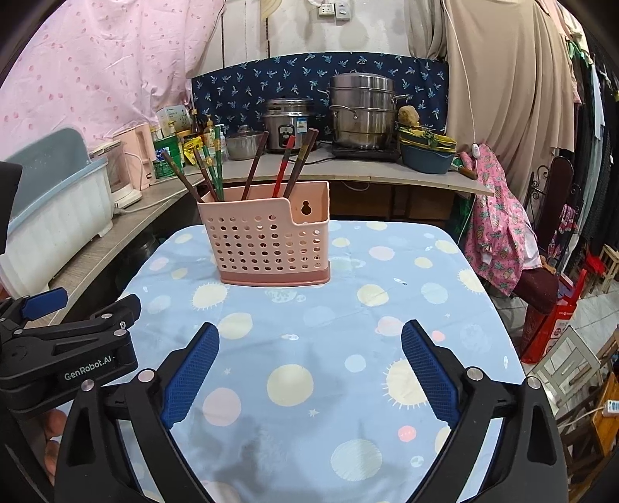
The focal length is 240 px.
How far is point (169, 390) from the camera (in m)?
0.063
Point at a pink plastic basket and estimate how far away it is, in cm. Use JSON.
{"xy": [265, 240], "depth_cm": 33.2}
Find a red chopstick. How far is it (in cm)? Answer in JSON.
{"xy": [291, 140], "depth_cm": 32.3}
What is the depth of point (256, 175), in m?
0.766
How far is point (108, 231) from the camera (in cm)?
44.7
